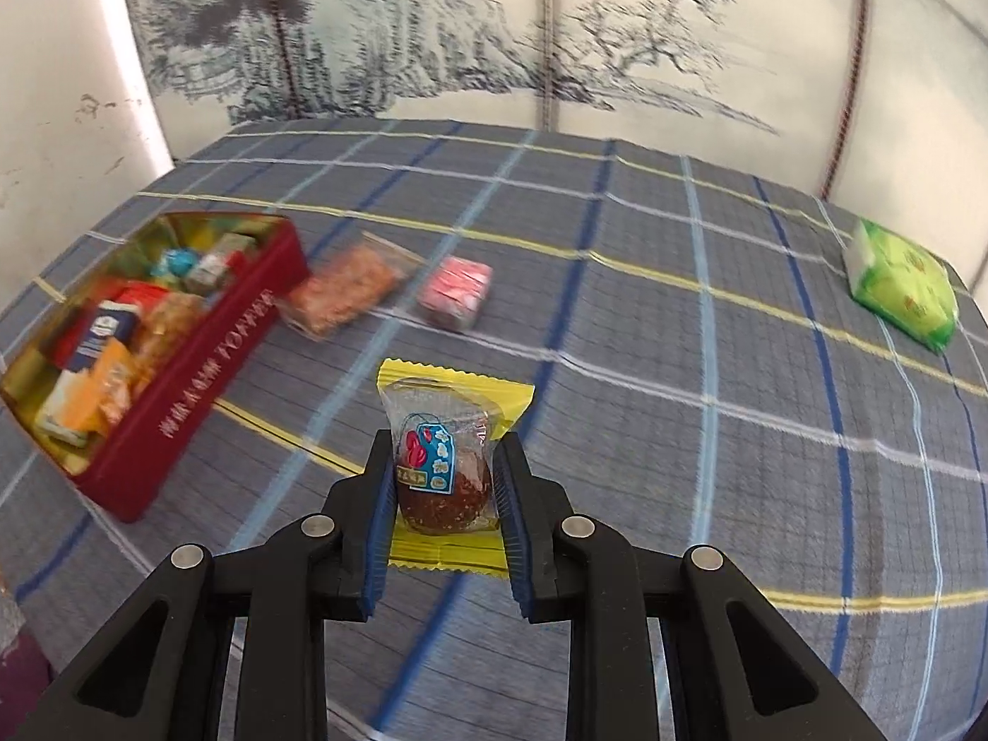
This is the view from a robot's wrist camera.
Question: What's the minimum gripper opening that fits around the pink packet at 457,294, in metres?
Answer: approx. 0.038 m

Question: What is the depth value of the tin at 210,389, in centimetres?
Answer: approx. 23.7 cm

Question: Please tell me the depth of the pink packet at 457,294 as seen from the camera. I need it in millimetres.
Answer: approx. 266 mm

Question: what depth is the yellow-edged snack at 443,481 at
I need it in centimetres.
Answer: approx. 10.4 cm

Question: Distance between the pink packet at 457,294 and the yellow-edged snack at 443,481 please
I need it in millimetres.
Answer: approx. 173 mm

